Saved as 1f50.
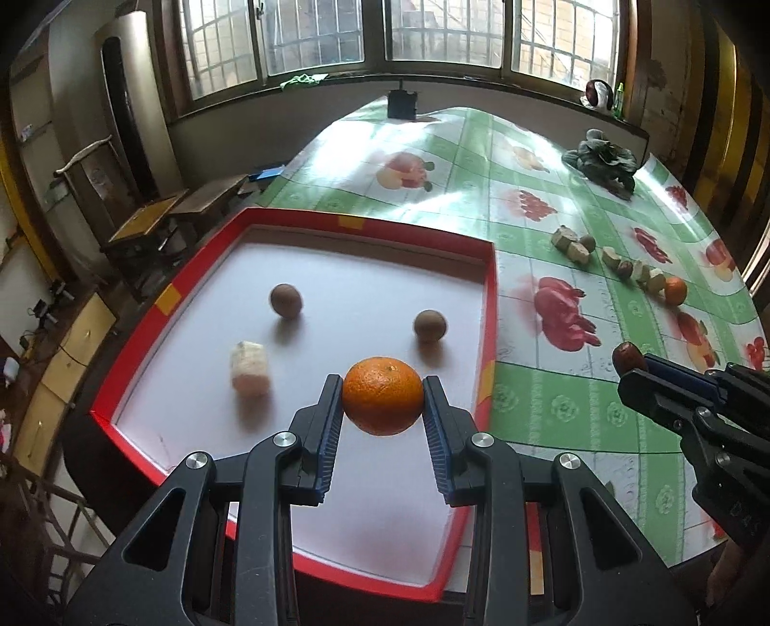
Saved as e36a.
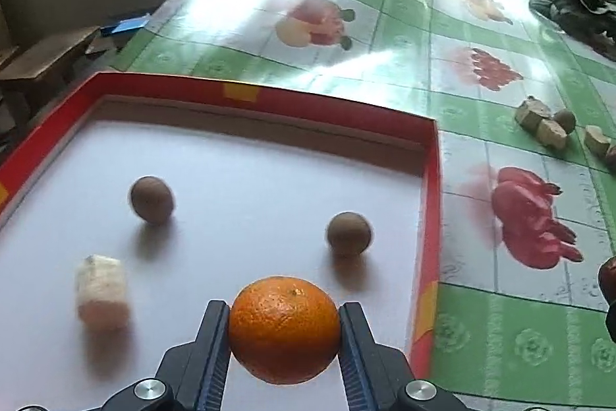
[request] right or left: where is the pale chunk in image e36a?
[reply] left
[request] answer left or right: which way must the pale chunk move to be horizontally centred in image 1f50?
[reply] right
